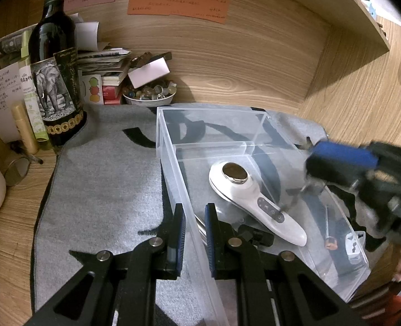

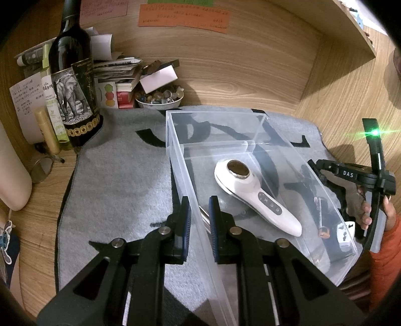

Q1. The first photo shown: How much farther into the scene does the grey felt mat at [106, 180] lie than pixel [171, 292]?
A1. The gap is 7 cm.

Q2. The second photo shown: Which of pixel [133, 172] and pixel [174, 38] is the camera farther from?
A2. Looks like pixel [174, 38].

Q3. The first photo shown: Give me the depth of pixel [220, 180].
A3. Pixel [220, 180] sits about 19 cm away.

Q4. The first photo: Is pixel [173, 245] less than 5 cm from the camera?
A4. nope

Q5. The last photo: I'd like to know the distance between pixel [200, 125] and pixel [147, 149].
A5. Approximately 9 cm.

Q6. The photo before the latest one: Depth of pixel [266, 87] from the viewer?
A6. Maybe 42 cm.

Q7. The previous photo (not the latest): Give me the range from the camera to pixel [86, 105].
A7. Looks like 24 cm.

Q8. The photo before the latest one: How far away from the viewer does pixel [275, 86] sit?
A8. 42 cm.

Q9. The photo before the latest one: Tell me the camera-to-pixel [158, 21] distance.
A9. The camera is 26 cm from pixel [158, 21].

